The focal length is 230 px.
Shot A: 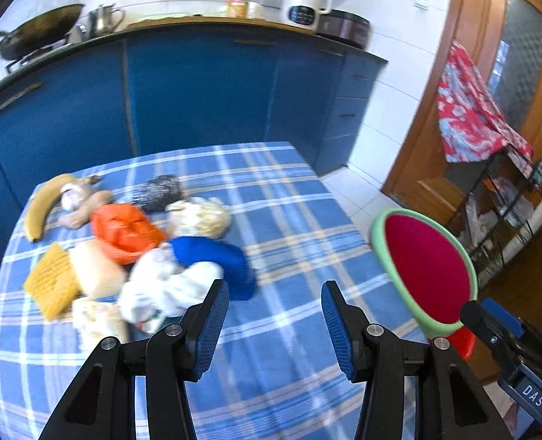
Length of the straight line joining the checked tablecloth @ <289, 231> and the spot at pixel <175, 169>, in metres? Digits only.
0.209
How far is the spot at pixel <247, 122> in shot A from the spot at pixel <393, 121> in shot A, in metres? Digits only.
0.899
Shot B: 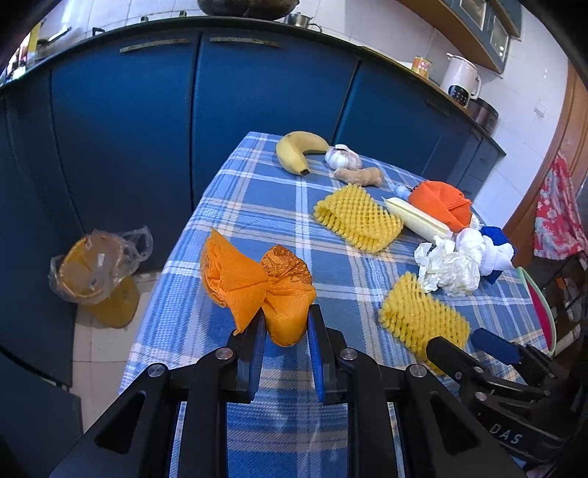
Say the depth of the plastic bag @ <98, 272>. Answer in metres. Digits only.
0.395
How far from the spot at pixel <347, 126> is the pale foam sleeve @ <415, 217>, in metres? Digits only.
0.458
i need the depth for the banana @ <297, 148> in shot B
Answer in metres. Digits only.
0.291
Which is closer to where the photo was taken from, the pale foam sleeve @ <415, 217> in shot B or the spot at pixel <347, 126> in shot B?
pale foam sleeve @ <415, 217> in shot B
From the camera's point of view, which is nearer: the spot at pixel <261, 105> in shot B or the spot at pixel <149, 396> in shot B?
spot at pixel <149, 396> in shot B
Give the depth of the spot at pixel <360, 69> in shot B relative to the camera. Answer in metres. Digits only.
0.422
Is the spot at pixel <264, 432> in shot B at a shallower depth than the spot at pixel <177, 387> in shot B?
no
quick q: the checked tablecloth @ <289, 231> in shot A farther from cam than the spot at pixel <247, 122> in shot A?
no
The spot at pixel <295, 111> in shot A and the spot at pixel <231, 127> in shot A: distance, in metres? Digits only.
0.300
